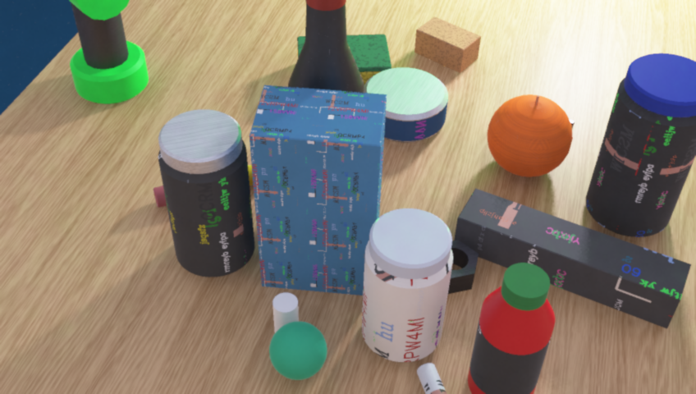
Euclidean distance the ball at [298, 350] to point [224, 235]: 11.8 cm
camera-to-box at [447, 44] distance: 90.4 cm
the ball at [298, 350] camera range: 60.2 cm
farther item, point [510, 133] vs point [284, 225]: point [510, 133]
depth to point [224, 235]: 66.3 cm
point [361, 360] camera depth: 64.3 cm
